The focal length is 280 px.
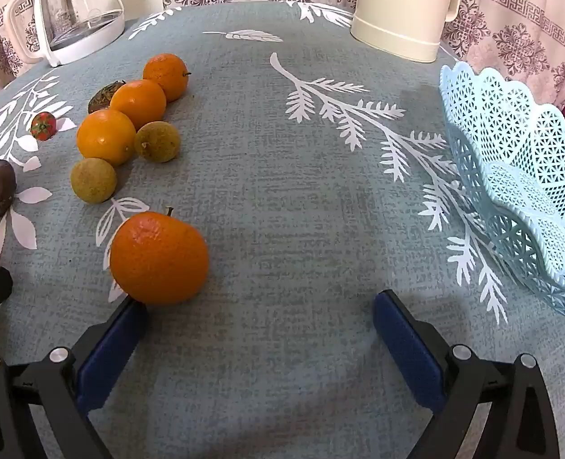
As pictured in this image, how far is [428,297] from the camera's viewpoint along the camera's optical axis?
4.45 inches

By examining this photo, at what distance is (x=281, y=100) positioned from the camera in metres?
0.187

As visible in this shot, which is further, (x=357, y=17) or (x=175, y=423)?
(x=357, y=17)

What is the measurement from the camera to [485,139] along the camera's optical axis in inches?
6.71

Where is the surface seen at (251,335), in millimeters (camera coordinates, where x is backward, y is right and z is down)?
(-103, -12, 42)

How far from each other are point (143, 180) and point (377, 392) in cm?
15.8

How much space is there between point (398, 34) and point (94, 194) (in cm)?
34.8

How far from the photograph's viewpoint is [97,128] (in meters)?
0.128

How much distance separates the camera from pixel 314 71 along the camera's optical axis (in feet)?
0.703

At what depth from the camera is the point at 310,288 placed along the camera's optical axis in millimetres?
115

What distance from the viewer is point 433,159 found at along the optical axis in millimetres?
165

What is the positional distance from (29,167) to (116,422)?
0.662 ft

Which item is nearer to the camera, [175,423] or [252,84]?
[175,423]

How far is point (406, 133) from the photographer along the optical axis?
177 mm

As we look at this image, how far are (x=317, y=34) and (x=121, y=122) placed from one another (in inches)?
10.69

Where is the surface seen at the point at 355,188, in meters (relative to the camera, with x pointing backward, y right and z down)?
(-0.145, 0.039, -0.022)

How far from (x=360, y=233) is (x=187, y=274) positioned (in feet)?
0.264

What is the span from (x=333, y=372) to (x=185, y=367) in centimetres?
5.7

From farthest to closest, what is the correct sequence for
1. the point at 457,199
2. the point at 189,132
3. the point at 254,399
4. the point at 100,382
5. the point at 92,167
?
the point at 189,132, the point at 457,199, the point at 92,167, the point at 254,399, the point at 100,382

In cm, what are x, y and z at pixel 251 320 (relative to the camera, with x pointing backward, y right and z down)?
(-10.6, -1.2, 3.6)

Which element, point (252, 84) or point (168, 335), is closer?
point (168, 335)

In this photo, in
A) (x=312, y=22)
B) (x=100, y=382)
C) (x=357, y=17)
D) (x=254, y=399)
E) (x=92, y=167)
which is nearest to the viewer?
(x=100, y=382)

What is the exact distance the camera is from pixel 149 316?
0.342 ft
